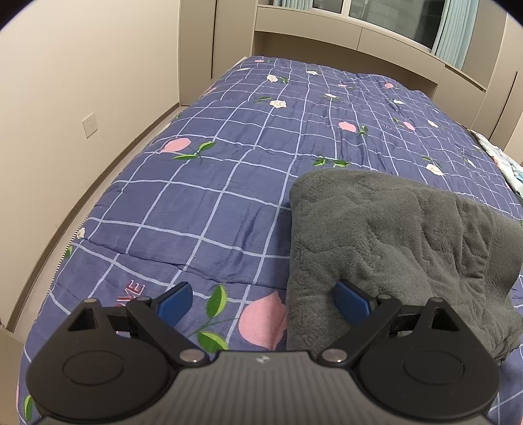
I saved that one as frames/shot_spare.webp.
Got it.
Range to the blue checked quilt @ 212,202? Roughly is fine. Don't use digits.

twenty-seven centimetres

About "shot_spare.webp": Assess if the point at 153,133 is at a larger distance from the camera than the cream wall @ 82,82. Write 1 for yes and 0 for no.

1

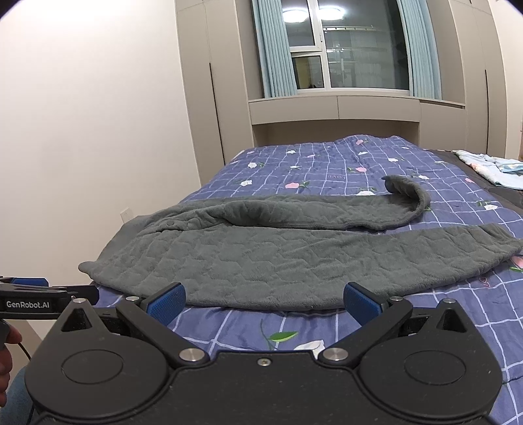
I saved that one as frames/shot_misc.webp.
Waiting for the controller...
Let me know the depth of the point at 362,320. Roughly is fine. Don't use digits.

eleven centimetres

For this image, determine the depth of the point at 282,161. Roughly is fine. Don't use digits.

one hundred three centimetres

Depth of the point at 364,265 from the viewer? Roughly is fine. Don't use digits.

thirty-four centimetres

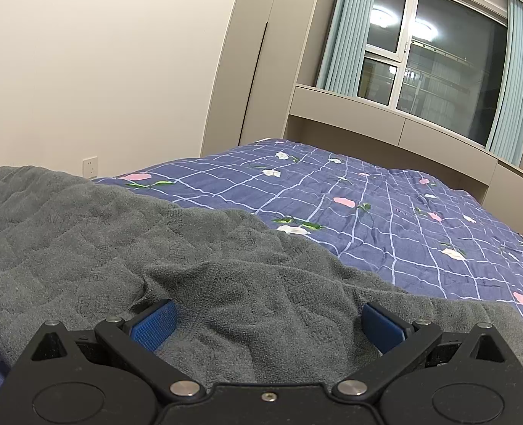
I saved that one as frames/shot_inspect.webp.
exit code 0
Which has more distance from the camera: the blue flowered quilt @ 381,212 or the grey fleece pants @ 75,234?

the blue flowered quilt

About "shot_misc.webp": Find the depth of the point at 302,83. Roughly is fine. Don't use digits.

two hundred sixteen centimetres

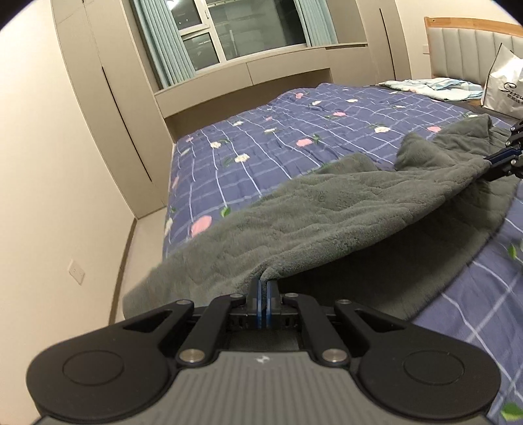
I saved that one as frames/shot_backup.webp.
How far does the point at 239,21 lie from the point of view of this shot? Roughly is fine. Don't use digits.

one hundred eighty centimetres

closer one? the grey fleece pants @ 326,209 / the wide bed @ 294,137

the grey fleece pants

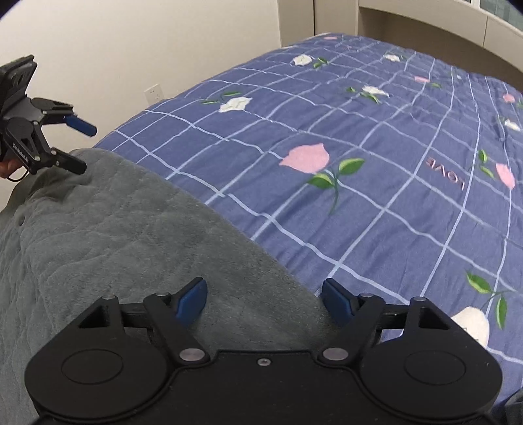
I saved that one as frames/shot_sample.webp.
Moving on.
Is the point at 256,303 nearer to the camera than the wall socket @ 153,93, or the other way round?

the point at 256,303

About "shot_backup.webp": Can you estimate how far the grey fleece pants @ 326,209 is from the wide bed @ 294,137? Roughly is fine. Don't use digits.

forty-seven centimetres

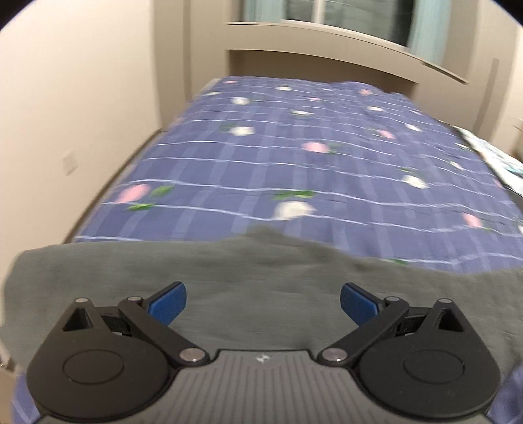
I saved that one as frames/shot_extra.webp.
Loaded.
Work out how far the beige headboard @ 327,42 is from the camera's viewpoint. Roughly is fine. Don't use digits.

one hundred nineteen centimetres

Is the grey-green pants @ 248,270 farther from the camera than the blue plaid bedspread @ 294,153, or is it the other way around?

the blue plaid bedspread

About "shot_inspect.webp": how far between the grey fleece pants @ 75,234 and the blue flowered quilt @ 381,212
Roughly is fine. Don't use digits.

forty-nine centimetres

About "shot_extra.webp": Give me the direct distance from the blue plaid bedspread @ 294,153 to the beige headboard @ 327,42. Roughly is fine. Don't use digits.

one hundred thirty-three centimetres

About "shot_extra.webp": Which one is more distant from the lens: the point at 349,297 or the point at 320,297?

the point at 320,297

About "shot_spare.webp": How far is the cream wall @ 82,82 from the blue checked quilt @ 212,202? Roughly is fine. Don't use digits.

one hundred one centimetres

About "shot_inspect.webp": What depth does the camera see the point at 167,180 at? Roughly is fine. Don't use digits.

forty centimetres

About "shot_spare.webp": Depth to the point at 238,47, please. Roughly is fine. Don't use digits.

one hundred thirty centimetres

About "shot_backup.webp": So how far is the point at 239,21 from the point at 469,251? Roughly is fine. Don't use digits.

two hundred sixty-nine centimetres

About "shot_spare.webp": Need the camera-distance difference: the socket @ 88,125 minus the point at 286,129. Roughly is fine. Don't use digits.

forty centimetres

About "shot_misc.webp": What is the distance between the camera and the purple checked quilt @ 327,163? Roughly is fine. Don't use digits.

ninety-three centimetres

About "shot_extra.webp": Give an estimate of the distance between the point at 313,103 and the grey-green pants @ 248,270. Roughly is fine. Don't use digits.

sixty-nine centimetres

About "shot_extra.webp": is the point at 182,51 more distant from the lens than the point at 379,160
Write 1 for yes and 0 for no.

1

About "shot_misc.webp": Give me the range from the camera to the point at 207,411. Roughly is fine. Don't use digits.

four centimetres

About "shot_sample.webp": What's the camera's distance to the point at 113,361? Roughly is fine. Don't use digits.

five centimetres

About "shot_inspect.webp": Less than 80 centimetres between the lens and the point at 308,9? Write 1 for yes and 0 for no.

0

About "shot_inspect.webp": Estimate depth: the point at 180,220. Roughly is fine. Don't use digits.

twenty-two centimetres

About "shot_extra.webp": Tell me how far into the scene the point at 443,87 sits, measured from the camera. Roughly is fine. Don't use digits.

one hundred twenty-one centimetres

